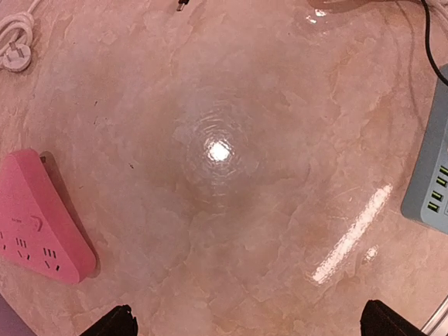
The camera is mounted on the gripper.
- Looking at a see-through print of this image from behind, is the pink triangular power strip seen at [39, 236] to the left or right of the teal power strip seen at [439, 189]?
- right
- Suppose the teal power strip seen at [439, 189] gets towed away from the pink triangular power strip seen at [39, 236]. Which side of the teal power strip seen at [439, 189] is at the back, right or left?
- left
